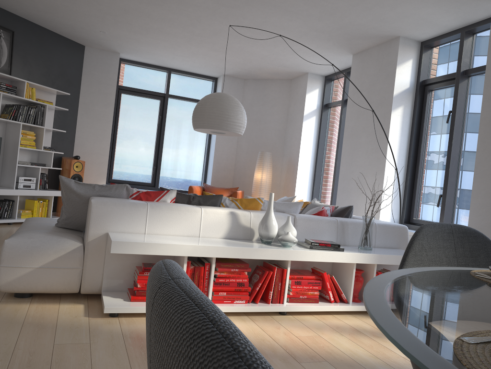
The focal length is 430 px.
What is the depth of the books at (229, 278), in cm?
315.1
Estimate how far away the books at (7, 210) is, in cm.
602.9
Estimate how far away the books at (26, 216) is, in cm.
630.6
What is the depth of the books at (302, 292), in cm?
338.3
